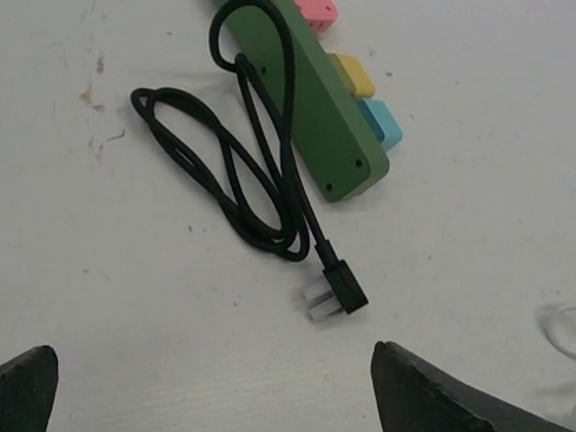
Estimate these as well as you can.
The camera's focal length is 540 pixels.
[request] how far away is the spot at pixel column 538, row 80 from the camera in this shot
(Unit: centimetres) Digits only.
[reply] 57.2
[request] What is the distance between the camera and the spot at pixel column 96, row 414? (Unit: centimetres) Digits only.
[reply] 30.4
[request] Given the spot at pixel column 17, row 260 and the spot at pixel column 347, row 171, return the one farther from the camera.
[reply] spot at pixel column 347, row 171
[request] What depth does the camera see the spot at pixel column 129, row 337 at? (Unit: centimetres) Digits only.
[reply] 33.1
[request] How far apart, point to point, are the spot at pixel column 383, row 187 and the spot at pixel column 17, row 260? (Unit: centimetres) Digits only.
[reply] 28.2
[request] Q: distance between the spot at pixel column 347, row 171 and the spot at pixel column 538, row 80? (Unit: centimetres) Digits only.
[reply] 28.5
